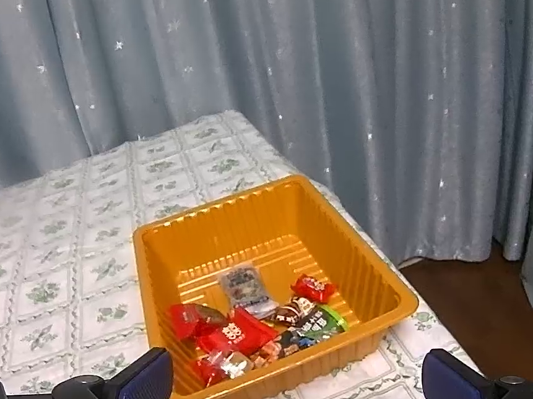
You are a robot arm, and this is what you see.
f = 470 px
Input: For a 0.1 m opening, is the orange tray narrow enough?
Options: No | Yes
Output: No
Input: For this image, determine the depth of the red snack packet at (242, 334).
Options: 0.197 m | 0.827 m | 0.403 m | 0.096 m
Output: 0.403 m
